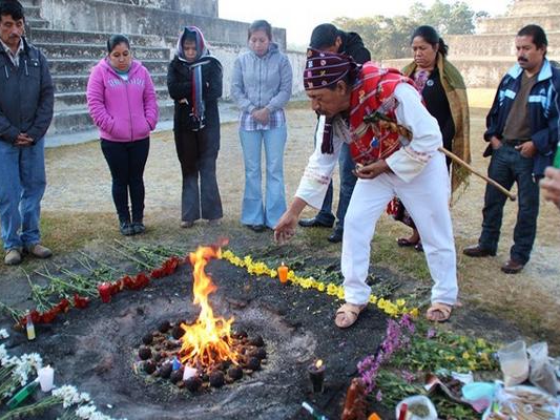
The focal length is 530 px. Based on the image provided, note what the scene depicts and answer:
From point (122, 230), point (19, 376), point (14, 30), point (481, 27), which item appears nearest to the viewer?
point (19, 376)

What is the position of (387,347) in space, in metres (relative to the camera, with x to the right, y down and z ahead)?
(0.68, 0.88, 3.41)

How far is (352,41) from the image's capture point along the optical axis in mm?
5108

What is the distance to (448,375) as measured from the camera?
3.20 meters

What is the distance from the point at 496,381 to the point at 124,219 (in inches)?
160

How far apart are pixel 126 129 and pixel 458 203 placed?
171 inches

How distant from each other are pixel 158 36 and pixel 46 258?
12.6m

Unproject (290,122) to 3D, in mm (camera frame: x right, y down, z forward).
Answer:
(282, -2352, 14276)

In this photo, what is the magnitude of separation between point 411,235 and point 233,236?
190 cm

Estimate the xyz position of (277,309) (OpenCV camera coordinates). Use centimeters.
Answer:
(-2, 77, 411)

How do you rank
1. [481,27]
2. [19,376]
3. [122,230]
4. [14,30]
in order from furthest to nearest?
[481,27] > [122,230] > [14,30] > [19,376]

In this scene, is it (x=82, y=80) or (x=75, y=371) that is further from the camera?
(x=82, y=80)

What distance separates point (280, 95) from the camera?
18.6 feet

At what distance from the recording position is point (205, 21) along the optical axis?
1784cm

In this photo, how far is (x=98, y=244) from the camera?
550cm

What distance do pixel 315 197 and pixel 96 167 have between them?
600 cm

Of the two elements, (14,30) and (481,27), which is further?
(481,27)

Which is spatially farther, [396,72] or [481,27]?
[481,27]

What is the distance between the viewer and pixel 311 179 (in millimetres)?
3762

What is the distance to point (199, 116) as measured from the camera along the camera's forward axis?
5766mm

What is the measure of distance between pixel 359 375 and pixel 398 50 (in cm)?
2906

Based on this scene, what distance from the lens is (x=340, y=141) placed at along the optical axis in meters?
3.74

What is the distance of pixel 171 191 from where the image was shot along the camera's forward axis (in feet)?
24.8
